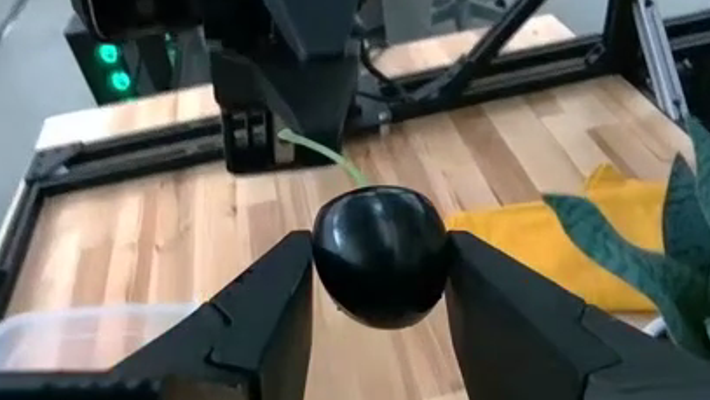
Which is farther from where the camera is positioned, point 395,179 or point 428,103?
point 428,103

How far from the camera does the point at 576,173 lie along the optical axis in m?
0.591

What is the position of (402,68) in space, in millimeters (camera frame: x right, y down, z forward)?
(65, -182, 776)

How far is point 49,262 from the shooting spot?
1.929 ft

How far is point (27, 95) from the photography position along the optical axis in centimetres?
270.9

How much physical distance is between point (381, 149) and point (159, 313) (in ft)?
1.085

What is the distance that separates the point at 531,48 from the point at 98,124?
59.9cm

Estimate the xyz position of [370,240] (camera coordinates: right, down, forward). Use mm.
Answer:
(3, 6, 94)

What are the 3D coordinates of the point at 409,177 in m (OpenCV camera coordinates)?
(0.058, -0.025, 0.619)

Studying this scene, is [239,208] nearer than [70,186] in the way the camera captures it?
Yes

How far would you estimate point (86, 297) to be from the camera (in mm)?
546

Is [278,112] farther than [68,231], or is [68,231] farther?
[68,231]

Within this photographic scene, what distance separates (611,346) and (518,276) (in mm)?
22

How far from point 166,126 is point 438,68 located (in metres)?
0.362

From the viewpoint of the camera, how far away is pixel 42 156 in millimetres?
696

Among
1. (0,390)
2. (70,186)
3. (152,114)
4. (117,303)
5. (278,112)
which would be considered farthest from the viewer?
(152,114)

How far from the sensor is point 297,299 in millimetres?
81

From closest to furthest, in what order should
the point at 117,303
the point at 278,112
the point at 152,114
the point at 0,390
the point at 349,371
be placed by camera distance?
the point at 0,390 < the point at 278,112 < the point at 349,371 < the point at 117,303 < the point at 152,114

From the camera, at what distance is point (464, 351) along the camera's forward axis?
0.095 m

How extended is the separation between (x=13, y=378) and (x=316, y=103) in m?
0.150

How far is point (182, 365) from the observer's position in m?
0.059

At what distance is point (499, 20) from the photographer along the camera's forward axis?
640mm

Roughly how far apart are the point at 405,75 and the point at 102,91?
5.573 ft
